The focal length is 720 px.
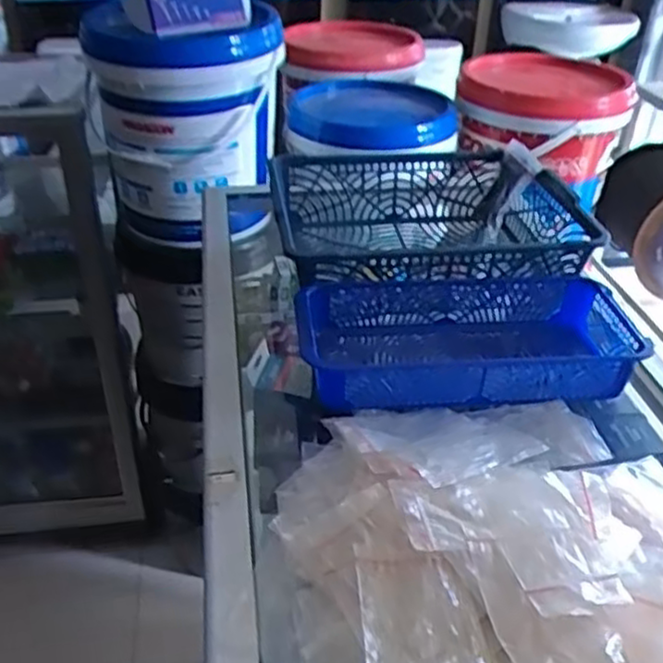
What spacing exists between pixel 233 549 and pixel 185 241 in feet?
2.720

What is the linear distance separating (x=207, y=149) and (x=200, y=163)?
2.6 cm

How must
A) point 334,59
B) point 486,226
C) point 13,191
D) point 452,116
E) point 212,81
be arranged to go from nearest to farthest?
point 486,226, point 212,81, point 452,116, point 334,59, point 13,191

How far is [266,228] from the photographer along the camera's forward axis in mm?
1193

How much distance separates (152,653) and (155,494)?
348 millimetres

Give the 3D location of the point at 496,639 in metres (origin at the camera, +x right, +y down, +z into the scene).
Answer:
(0.083, 0.155, 0.363)

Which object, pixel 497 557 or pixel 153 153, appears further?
pixel 153 153

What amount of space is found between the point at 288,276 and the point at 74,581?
1168 millimetres

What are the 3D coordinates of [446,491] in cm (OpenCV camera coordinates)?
(6.9, 9.6, 43.3)

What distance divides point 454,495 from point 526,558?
0.194 feet

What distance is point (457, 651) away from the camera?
354 mm

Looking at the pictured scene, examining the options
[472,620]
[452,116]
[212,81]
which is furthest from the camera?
[452,116]

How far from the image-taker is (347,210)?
807mm

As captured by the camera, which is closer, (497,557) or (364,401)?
(497,557)

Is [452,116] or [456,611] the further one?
[452,116]

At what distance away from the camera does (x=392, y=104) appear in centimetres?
134.5

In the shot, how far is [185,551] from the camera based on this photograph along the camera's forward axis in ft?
5.813

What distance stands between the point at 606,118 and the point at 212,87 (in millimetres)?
685

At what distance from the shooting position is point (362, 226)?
2.676ft

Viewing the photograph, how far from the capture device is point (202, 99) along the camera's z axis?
1062 millimetres

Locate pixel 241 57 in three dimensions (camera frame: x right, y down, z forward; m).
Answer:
(-0.128, -0.391, 1.026)

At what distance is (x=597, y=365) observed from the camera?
0.550m

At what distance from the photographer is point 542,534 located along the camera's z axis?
0.399 meters
